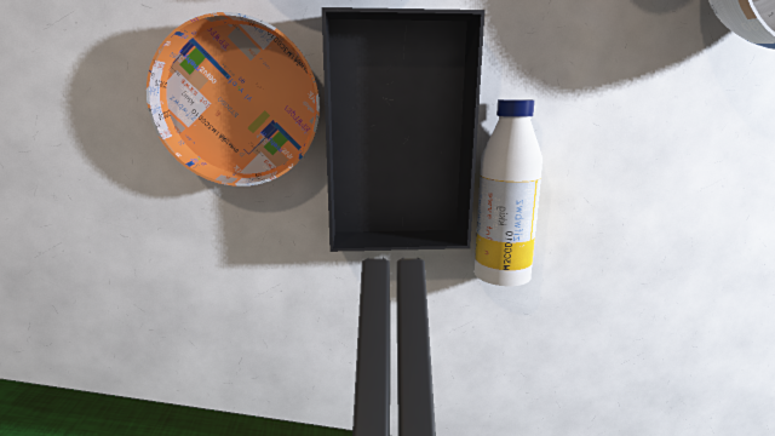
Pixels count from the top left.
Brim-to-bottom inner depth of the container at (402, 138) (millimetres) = 43
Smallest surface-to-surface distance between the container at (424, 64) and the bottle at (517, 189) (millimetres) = 11
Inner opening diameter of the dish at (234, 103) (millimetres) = 128
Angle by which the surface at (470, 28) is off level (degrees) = 88
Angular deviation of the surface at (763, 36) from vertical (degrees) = 4
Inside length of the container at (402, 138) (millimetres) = 184
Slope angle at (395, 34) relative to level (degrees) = 0
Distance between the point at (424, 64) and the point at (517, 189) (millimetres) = 132
